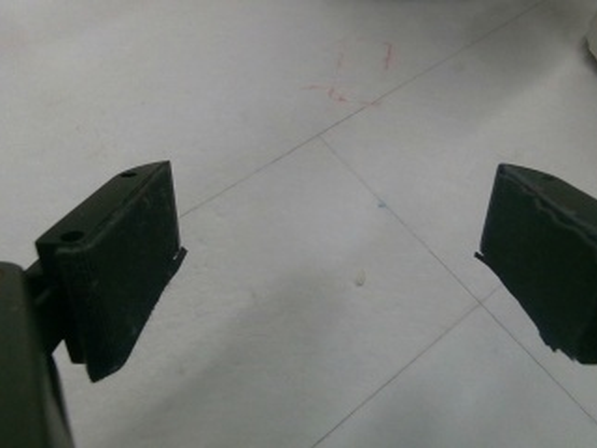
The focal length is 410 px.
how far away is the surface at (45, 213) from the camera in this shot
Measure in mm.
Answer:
160
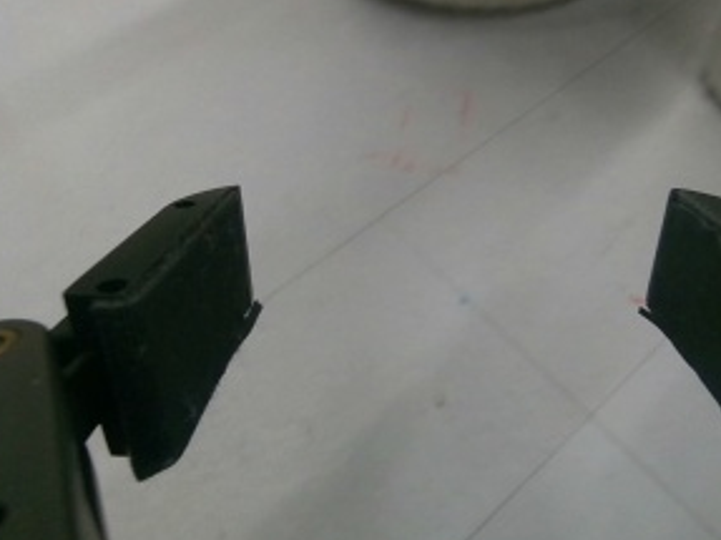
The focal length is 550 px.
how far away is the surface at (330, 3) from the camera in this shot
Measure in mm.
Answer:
257
